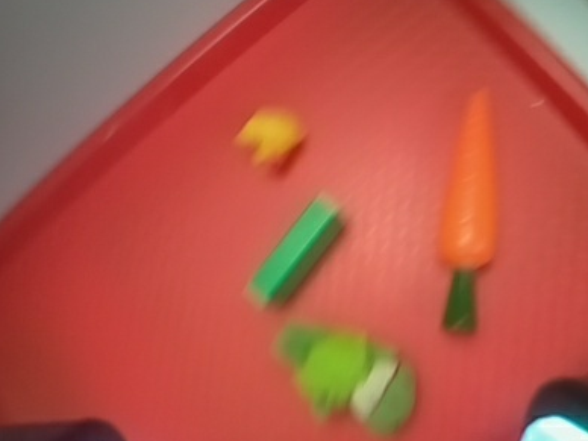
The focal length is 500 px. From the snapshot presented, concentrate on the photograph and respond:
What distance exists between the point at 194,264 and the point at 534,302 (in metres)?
0.19

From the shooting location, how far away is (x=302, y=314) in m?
0.27

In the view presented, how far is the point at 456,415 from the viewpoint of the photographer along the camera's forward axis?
244 mm

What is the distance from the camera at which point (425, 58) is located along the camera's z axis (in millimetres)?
282

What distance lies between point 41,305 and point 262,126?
0.585 feet

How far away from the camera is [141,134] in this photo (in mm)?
318

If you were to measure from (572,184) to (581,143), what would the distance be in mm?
23

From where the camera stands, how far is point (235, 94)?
12.13 inches

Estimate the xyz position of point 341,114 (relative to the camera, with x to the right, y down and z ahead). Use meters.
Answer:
(0.027, -0.061, 0.288)

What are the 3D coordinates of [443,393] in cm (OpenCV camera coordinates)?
(7.7, 8.9, 24.8)

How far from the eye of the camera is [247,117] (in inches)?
11.93

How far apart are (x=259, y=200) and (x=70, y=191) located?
124 millimetres

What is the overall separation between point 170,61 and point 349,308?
186mm

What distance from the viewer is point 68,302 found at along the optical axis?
31.4 cm

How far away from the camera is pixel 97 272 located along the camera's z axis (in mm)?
312

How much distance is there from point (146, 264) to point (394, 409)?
0.547 feet

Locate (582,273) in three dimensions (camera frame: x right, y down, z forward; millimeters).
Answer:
(147, 26, 241)

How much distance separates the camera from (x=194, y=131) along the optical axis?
311mm
